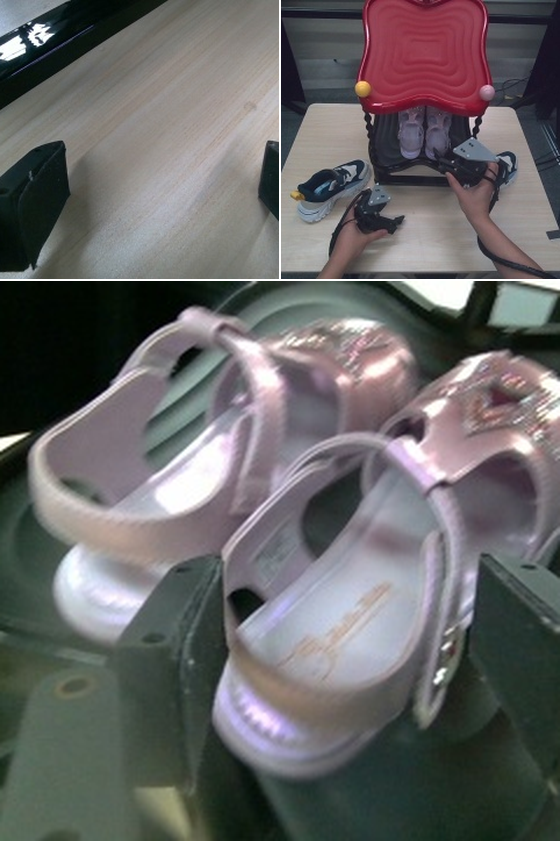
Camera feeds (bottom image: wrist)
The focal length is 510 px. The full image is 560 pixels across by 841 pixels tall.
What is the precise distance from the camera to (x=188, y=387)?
10.37 inches

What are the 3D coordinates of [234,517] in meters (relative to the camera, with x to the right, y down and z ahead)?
(-0.013, -0.012, 0.148)

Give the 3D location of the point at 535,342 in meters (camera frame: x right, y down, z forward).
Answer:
(0.129, -0.110, 0.247)

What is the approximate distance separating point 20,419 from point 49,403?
0.099 metres

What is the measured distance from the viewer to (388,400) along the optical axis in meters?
0.204

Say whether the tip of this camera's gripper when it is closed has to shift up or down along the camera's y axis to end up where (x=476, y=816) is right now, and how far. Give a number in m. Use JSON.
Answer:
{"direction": "down", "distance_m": 0.064}

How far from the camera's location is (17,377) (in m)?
1.442

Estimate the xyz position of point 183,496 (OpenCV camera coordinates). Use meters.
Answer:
(-0.036, -0.024, 0.191)

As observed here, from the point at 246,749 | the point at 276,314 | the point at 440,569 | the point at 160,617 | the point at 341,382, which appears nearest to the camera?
the point at 160,617

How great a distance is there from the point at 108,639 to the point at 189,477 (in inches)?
2.78

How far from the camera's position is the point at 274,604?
0.151 metres

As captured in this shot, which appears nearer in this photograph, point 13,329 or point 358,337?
point 358,337

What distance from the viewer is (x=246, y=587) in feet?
0.496

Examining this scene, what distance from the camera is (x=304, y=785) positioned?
0.142 meters

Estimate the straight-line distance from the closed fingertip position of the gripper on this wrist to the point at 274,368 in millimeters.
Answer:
74

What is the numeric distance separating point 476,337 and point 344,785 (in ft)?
0.749

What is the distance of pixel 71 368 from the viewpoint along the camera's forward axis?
1.531 m

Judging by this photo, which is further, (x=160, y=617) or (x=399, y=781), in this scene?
(x=399, y=781)

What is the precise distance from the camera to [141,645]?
67mm

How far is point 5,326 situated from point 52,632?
150.5 cm

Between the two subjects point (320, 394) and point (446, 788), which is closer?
point (446, 788)

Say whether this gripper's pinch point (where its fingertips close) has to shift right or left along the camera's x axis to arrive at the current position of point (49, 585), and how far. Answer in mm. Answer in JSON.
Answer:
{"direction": "left", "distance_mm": 101}

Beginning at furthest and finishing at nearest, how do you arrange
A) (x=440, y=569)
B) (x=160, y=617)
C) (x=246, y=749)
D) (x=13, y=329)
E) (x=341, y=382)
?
(x=13, y=329) → (x=341, y=382) → (x=246, y=749) → (x=440, y=569) → (x=160, y=617)

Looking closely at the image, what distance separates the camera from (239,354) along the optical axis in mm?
149

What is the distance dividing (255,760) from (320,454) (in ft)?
0.303

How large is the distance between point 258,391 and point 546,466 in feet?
0.312

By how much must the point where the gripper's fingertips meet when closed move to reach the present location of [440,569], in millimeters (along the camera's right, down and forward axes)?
(22, -5, 2)
